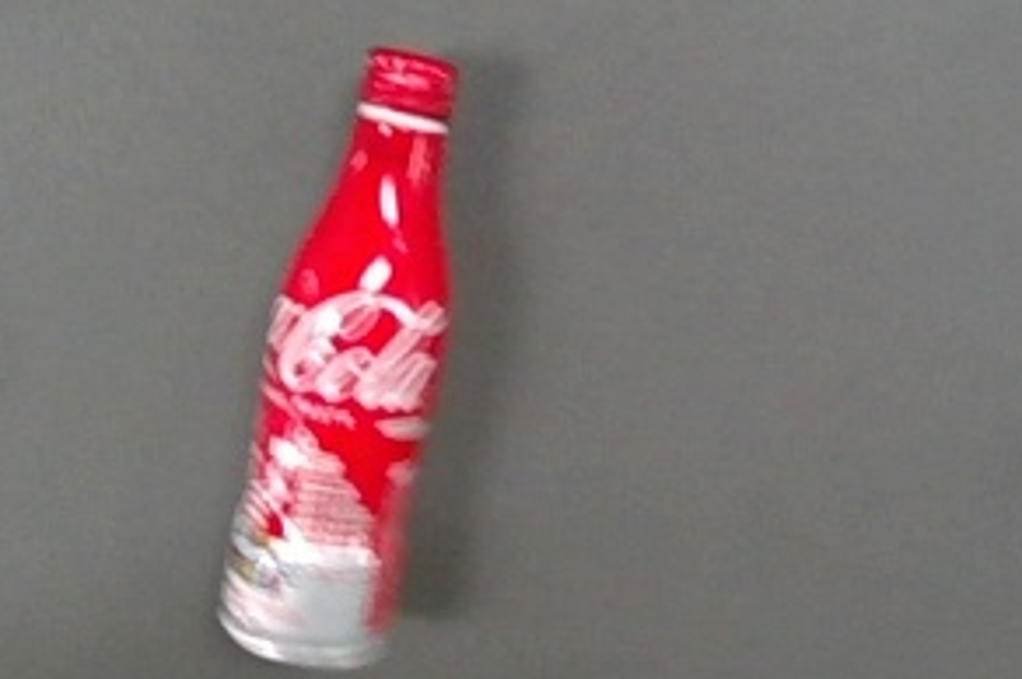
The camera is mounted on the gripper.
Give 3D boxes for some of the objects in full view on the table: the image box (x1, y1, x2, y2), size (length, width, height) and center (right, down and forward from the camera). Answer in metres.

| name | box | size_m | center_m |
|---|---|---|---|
| red coca-cola bottle | [220, 49, 455, 668] | [0.182, 0.051, 0.050] | [-0.047, 0.006, 0.415] |

